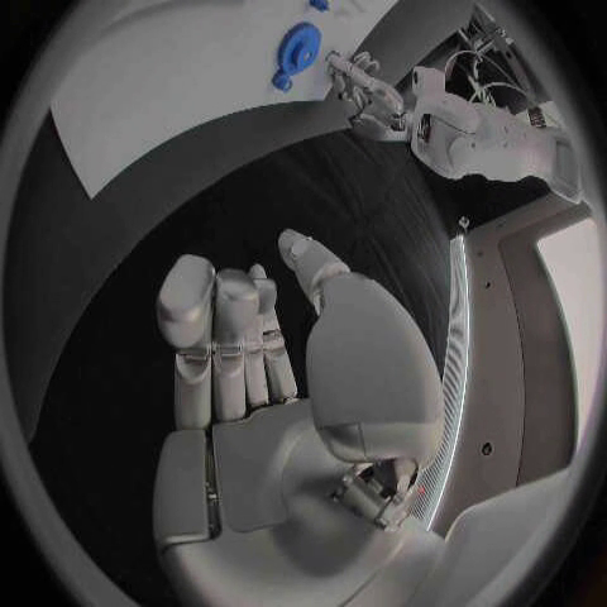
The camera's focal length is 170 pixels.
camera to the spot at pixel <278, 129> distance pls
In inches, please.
10.1 inches.

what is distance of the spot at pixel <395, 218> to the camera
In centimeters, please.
112.4 centimeters.

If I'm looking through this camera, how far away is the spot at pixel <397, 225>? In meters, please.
1.123 meters.

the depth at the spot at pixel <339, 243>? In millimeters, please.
792 millimeters.

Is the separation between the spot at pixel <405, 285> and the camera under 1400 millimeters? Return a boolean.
True

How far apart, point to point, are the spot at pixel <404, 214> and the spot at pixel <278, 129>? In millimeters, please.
1389 millimeters.

